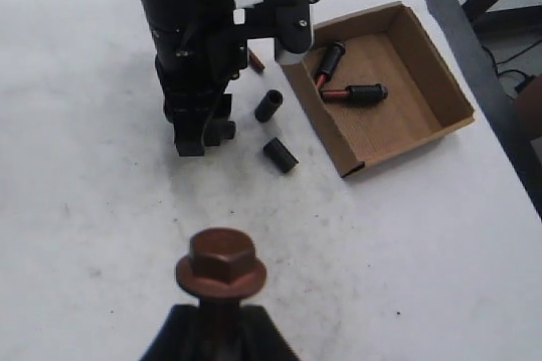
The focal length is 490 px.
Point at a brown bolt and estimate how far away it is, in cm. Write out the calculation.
Position in the image: (221, 271)
Edges: (177, 264), (262, 264)
Apparent span = 262 − 177 = 85 px
True span ≈ 1.9 cm
Distance = focal length × true span ÷ apparent span = 490 × 1.9 ÷ 85 = 11.0 cm
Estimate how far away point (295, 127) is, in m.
0.502
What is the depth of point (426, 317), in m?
0.474
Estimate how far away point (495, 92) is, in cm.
59.3
